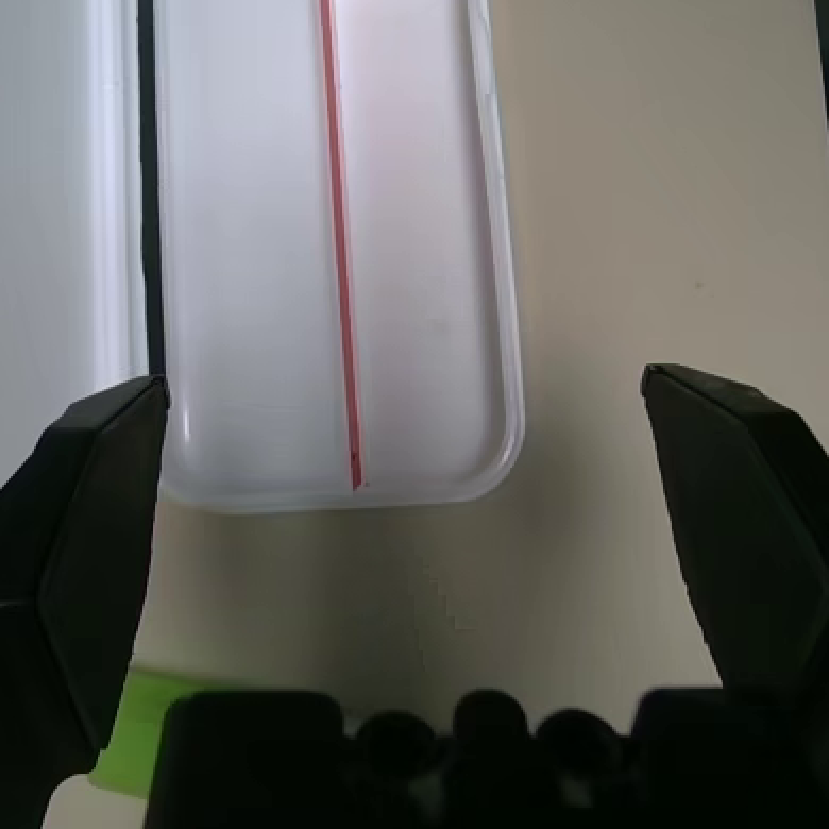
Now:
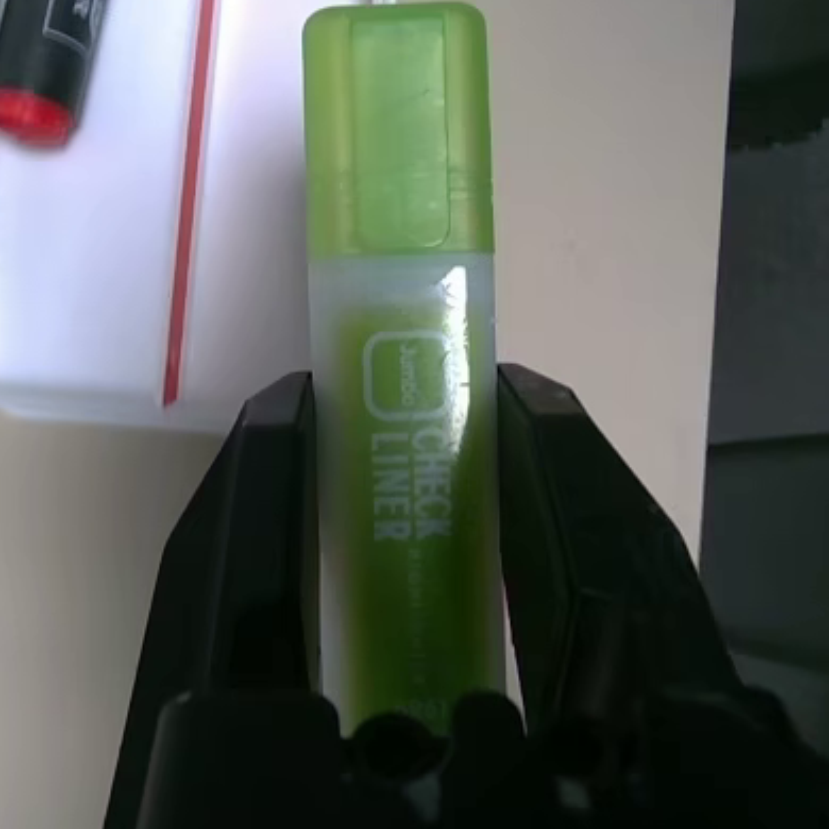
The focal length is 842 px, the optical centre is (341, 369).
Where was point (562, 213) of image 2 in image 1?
[686, 254]
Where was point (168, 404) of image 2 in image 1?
[357, 488]
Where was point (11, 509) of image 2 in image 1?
[237, 596]
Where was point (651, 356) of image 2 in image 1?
[798, 373]
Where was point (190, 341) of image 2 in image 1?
[366, 427]
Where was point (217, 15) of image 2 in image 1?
[341, 139]
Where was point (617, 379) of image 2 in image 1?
hidden
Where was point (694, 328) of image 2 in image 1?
out of view
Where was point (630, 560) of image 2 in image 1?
on the gripper
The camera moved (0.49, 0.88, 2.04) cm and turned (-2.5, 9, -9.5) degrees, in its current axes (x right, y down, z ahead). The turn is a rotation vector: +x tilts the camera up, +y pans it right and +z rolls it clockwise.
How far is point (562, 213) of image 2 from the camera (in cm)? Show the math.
In image 1: (686, 254)
Lens distortion: small
Corrected for the turn = (686, 254) rotated by (2.5, -9, 9.5) degrees = (558, 269)
Shift in y = 269 − 213 = 56 px
Pixels from centre = 269 − 369 = -100 px
Depth = (focal length × move down − pixels from centre × move ahead) / shift = (842 × 0.88 − (-100) × 2.04) / 56 = (740.96 − (-204)) / 56 = 944.96 / 56 = 16.9 cm
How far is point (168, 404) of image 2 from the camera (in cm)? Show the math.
In image 1: (357, 488)
Lens distortion: small
Corrected for the turn = (357, 488) rotated by (2.5, -9, 9.5) degrees = (208, 442)
Shift in x = 208 − 168 = 40 px
Pixels from centre = 208 − 341 = -133 px
Depth = (focal length × move right − pixels from centre × move ahead) / shift = (842 × 0.49 − (-133) × 2.04) / 40 = (412.58 − (-271.32)) / 40 = 683.9 / 40 = 17.1 cm
